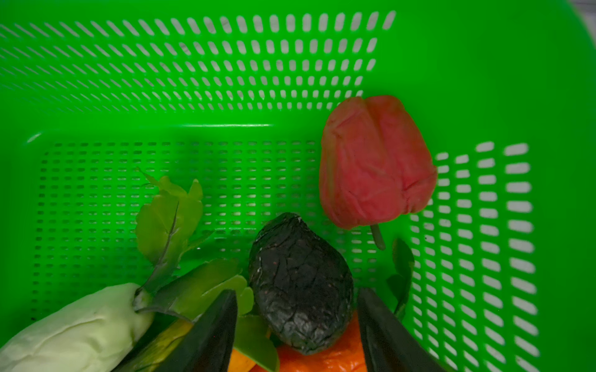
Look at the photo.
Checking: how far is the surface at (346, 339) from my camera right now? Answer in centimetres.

12.3 cm from the camera.

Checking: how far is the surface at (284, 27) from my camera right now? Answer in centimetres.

9.7 cm from the camera.

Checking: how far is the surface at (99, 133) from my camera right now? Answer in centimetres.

17.3 cm from the camera.

